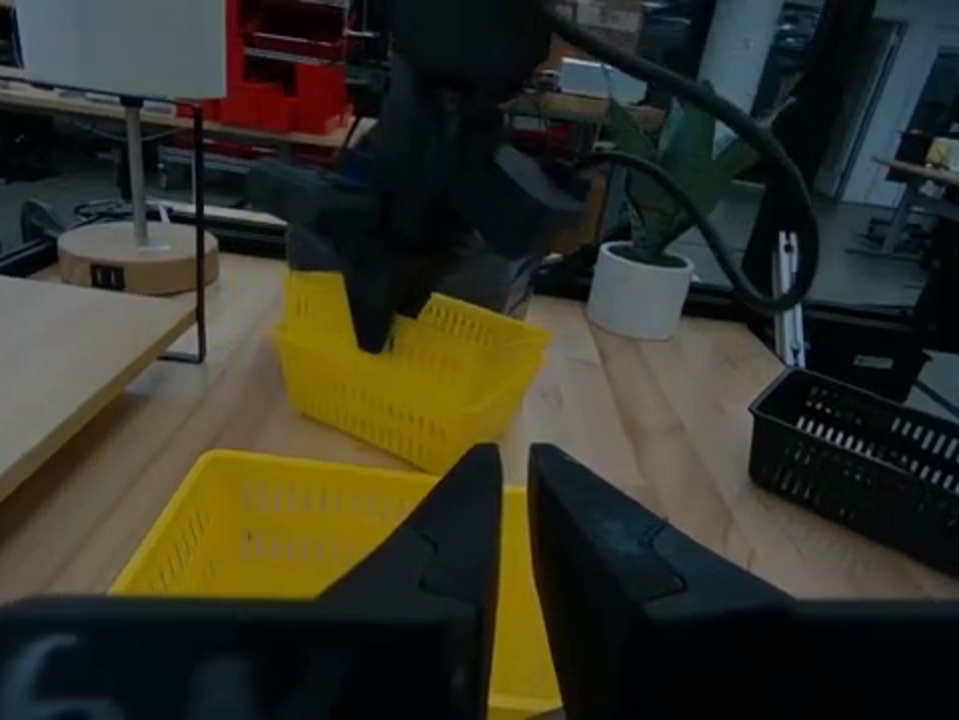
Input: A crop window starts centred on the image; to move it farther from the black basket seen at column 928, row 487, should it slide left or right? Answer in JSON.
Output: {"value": "left"}
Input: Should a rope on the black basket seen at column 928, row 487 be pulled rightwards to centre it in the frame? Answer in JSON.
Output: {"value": "no"}
